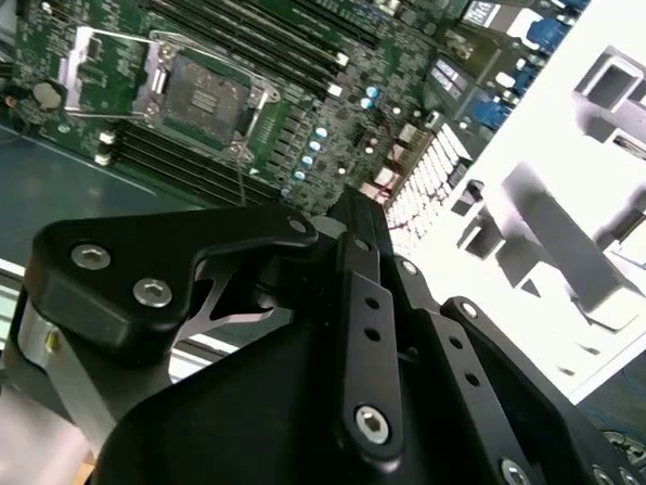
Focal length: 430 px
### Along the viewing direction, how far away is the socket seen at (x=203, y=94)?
approximately 33.2 cm

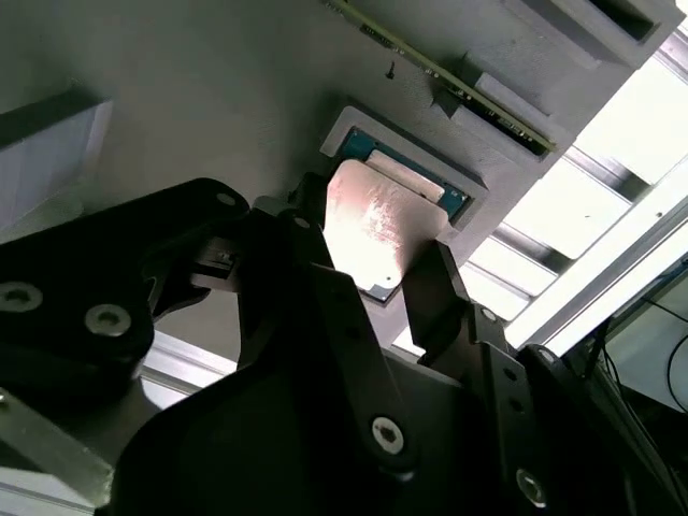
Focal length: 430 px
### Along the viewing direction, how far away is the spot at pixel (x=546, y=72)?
approximately 13.3 cm

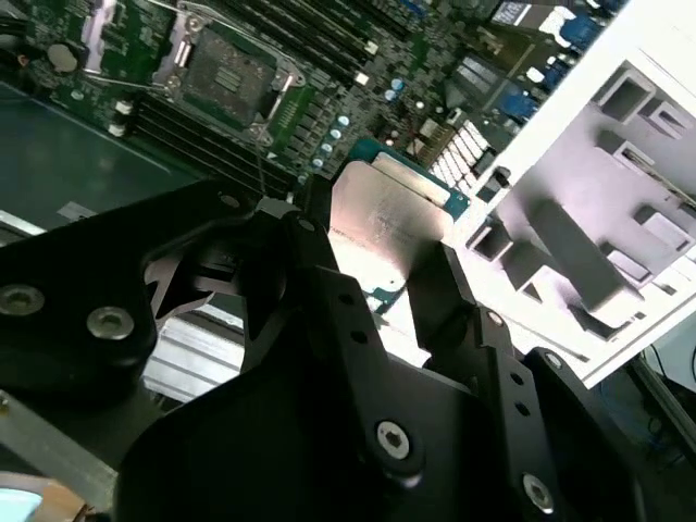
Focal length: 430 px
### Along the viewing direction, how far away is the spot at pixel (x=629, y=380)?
approximately 118.0 cm

